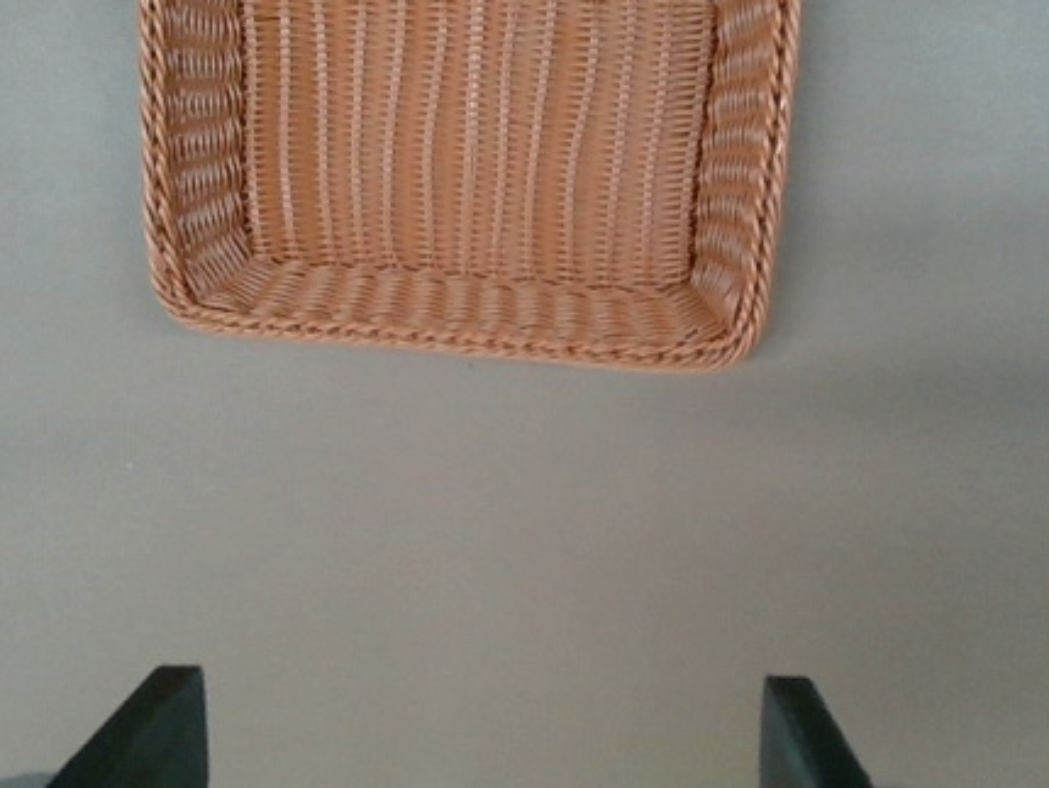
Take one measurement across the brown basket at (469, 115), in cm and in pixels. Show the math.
Real size ≈ 34.1 cm
Edges: (146, 94), (786, 139)
Size in pixels = √((786 − 146)² + (139 − 94)²) = 642 px
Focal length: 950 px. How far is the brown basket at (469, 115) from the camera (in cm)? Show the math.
Distance from the camera = focal length × real size / size in pixels = 950 × 34.1 / 642 = 50.5 cm
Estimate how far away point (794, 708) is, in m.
0.134
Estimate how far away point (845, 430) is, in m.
0.595
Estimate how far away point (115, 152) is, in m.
0.573
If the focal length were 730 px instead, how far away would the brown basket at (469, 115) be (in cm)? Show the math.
Distance from the camera = focal length × real size / size in pixels = 730 × 34.1 / 642 = 38.8 cm
